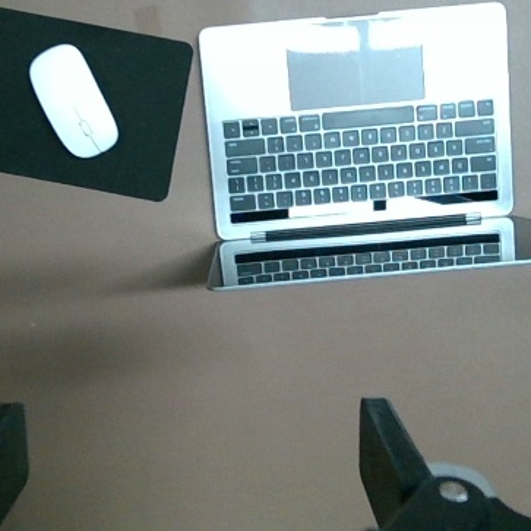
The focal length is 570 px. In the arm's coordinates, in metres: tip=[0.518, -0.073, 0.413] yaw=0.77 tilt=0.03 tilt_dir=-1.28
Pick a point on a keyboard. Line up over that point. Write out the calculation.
Keyboard: at (375, 155)
Going straight down, the gripper lands at: (227, 213)
Gap right in the image: about 0.148 m
Gap up in the image: about 0.055 m
Image right, in the arm's axes = (cos(yaw), sin(yaw)) = (cos(0.77), sin(0.77)) = (0.718, 0.696)
Image up, in the arm's axes = (-sin(yaw), cos(yaw)) = (-0.696, 0.718)
Move = gap right * image right + gap up * image up = 0.148 * (0.718, 0.696) + 0.055 * (-0.696, 0.718) = (0.068, 0.142) m
New position = tip + move = (0.518, -0.073) + (0.068, 0.142) = (0.586, 0.069) m
Distance to move = sqrt(0.068^2 + 0.142^2) = 0.157 m
Already lined up (within 0.02 m)? 0.157 >= 0.02, so no
